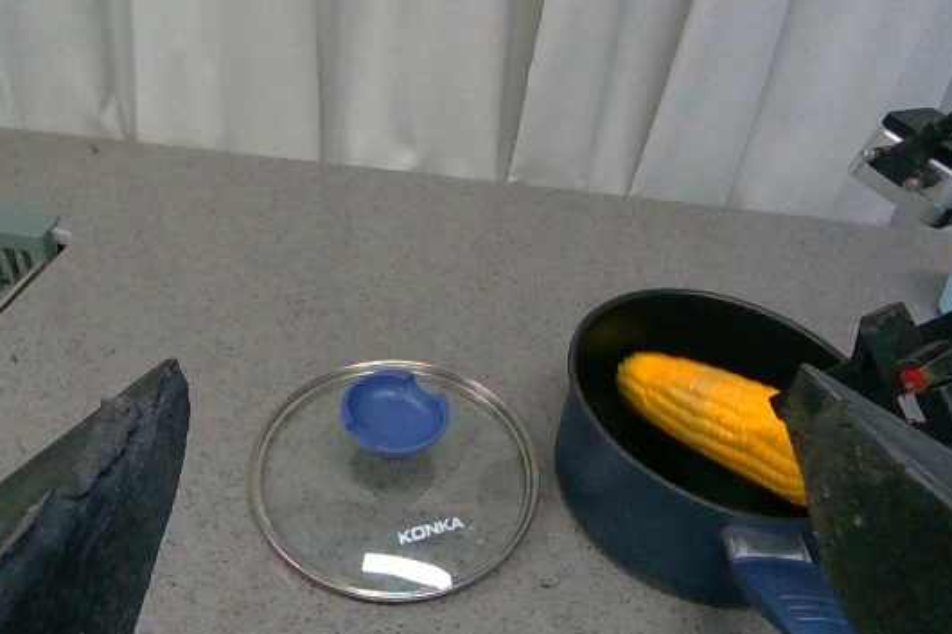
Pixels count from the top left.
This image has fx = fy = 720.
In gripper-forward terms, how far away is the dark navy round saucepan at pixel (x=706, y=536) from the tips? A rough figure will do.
6 in
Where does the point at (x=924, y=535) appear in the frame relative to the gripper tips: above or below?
Below
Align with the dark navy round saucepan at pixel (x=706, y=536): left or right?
Right
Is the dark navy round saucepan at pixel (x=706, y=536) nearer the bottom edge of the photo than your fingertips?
Yes
